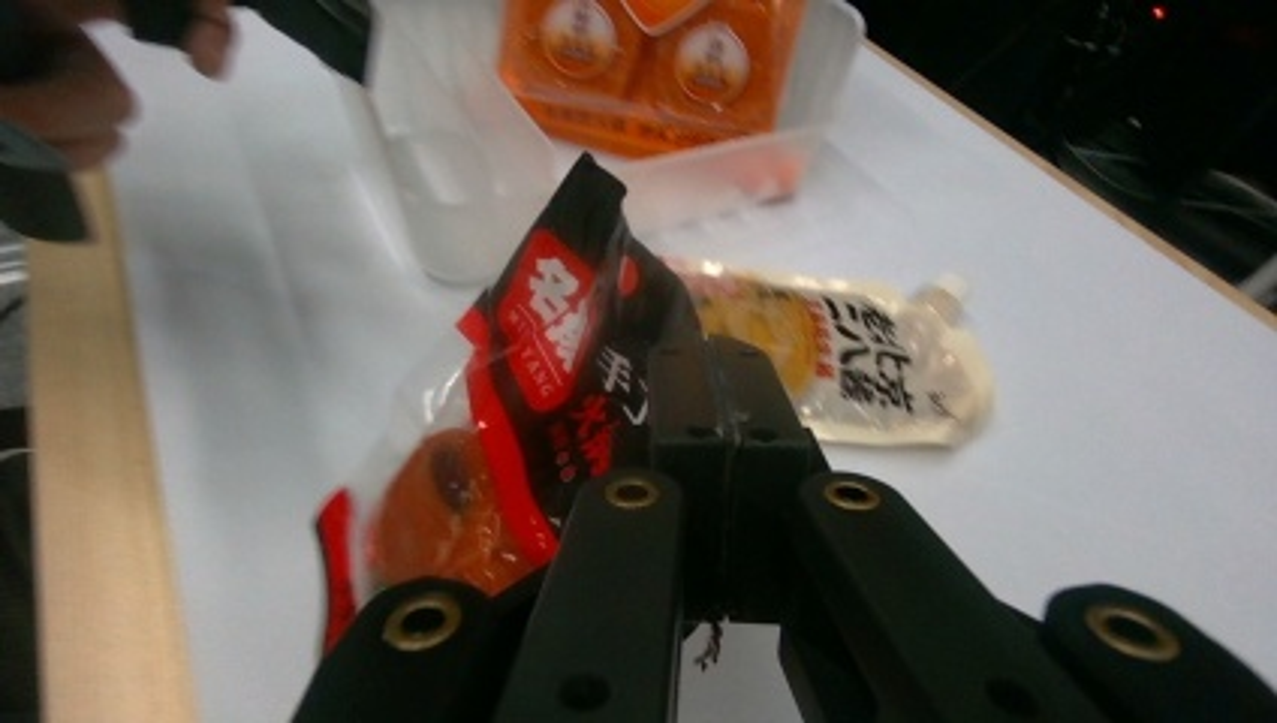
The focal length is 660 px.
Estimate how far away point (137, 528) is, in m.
0.218
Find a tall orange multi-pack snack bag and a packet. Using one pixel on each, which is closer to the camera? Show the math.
Tall orange multi-pack snack bag: at (640, 76), depth: about 33.4 cm
Packet: at (880, 363), depth: about 27.5 cm
Compare the depths: 27.5 < 33.4
Closer: packet
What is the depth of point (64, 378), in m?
0.252
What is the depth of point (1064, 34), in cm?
136.8
